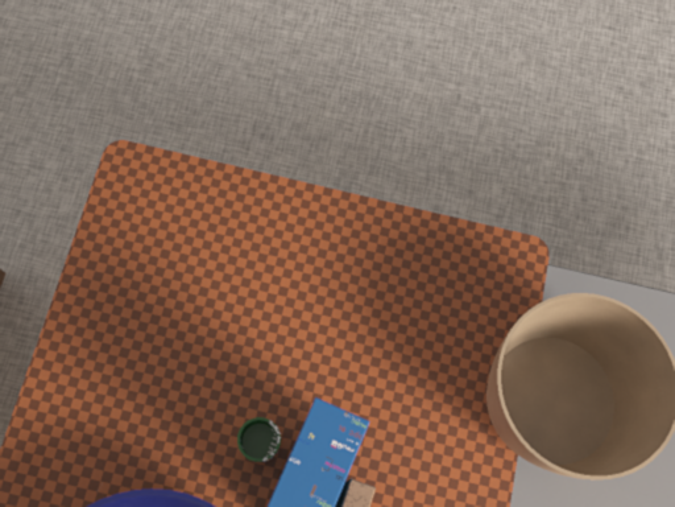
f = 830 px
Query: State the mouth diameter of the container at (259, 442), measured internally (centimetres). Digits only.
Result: 3.0
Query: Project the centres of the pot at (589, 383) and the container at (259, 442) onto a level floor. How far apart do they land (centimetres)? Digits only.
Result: 24.8
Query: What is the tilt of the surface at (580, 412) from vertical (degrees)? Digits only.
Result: 90
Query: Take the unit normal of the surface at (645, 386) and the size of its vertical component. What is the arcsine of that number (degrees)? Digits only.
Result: 8
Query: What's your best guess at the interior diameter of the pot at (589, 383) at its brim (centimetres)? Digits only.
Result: 13.3
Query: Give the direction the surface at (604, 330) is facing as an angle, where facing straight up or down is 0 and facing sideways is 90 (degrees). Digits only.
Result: 81
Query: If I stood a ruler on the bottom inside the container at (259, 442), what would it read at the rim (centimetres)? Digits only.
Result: 2.3
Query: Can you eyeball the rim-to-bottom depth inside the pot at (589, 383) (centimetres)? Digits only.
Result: 9.3
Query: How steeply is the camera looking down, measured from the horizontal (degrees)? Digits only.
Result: 72
